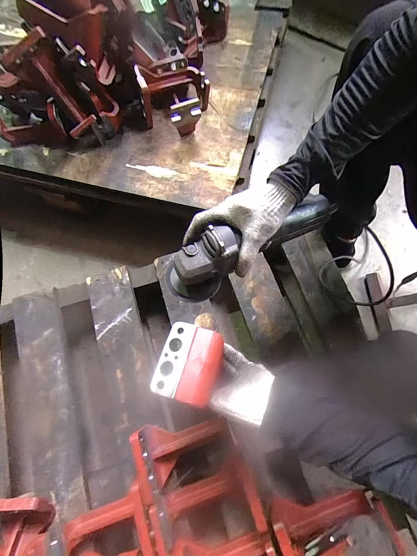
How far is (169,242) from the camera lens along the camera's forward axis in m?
0.761

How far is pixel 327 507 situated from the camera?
435mm

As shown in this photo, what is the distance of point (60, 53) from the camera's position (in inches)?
22.14

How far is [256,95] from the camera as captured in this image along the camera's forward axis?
0.678 meters

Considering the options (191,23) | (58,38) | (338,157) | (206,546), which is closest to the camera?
(338,157)

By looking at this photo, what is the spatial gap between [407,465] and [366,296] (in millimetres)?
525

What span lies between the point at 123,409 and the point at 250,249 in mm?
414

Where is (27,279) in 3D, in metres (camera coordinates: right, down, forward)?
(-0.525, 0.004, 0.732)

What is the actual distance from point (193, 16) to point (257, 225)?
70.5 centimetres

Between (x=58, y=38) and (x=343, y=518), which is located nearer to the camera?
(x=343, y=518)

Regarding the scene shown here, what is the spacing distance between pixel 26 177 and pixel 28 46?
272 mm

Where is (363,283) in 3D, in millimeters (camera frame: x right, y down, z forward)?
(428, 18, 700)

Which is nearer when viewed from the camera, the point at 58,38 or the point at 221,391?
the point at 221,391

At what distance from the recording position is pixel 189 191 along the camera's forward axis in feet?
1.996

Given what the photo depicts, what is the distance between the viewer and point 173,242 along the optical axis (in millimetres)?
753

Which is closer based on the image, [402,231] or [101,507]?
[101,507]

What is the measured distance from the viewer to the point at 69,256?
0.755m

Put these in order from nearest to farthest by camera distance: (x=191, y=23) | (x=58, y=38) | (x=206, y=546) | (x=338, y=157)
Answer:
1. (x=338, y=157)
2. (x=206, y=546)
3. (x=58, y=38)
4. (x=191, y=23)

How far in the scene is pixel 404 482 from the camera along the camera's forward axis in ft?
0.773

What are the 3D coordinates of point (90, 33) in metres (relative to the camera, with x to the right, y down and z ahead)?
(-0.254, -0.522, 0.552)

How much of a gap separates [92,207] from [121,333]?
1.219ft

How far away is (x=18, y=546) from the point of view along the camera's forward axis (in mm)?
412

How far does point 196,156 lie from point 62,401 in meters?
0.632
